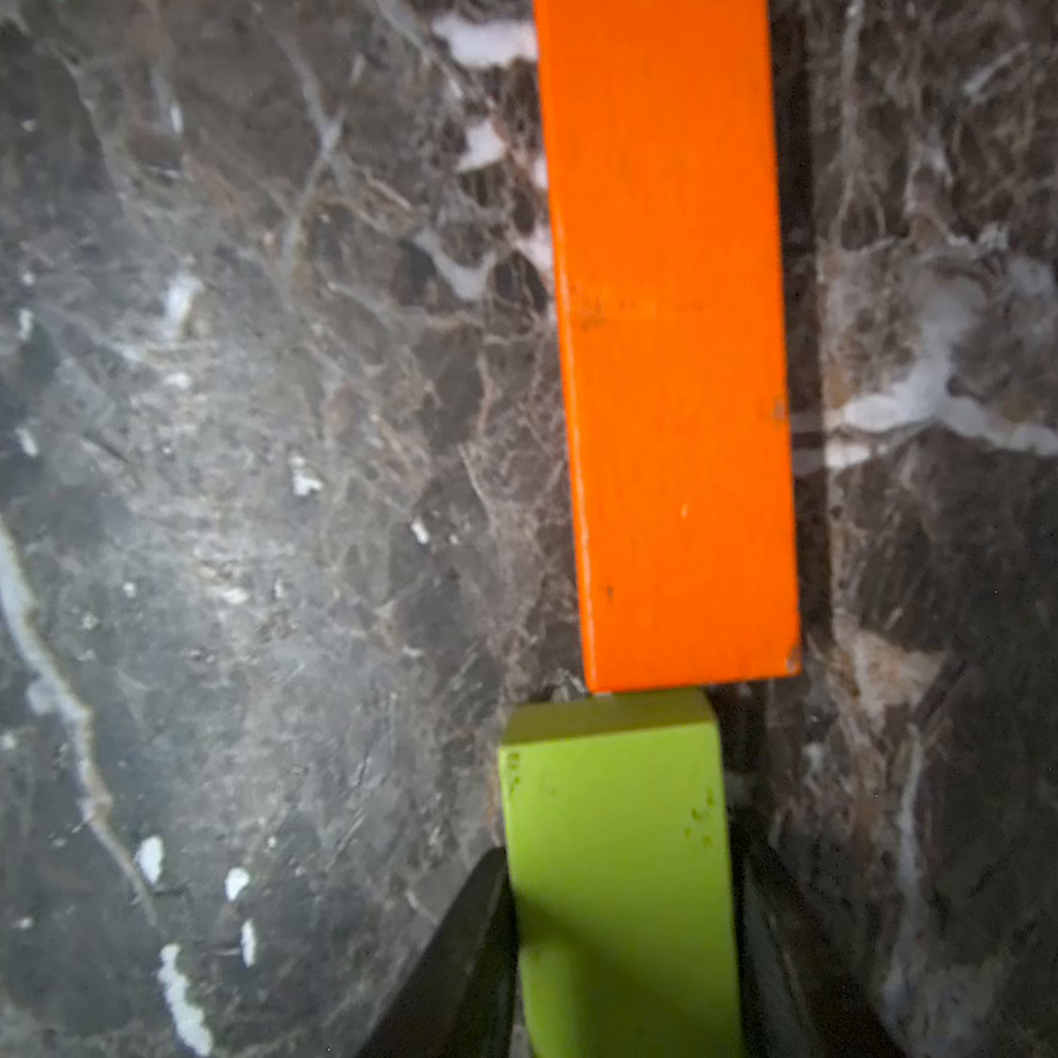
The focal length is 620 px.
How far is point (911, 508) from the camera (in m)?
0.096
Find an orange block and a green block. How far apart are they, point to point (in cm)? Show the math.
Orange block: at (649, 24), depth ≈ 7.6 cm
Green block: at (612, 795), depth ≈ 8.1 cm
Offset in the image plane ≈ 9.0 cm
Depth offset = 8.1 − 7.6 = 0.5 cm
Distance = √(offset in the image plane² + depth offset²) = √(9.0² + 0.5²) = 9.0 cm
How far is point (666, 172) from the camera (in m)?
0.077
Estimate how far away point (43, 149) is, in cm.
8.7
